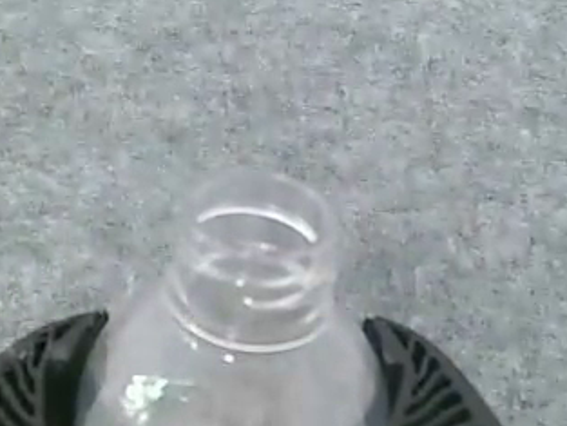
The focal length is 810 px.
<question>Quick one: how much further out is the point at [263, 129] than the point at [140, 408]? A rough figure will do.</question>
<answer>Close to 190 millimetres.</answer>
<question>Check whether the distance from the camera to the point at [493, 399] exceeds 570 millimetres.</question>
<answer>nope</answer>
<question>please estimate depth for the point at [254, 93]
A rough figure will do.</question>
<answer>313 millimetres or so.</answer>
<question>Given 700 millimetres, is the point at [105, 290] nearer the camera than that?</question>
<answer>yep</answer>
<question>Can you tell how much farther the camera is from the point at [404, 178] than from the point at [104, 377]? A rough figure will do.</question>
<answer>The point at [404, 178] sits 186 millimetres further back.</answer>
